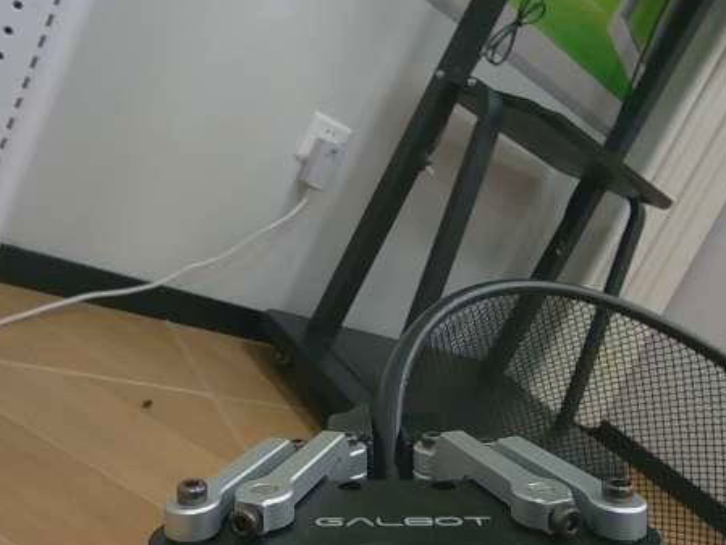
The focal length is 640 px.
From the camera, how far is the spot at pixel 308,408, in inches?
About 41.6 in.

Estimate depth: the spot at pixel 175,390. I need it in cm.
The camera is 89.0 cm from the spot at pixel 175,390.

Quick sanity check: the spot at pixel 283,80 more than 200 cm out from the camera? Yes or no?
No

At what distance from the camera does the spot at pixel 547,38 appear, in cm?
That's 129.5 cm.

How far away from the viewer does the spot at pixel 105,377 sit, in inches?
Close to 32.6 in.

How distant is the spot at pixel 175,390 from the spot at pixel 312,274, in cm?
They're about 41.3 cm apart.

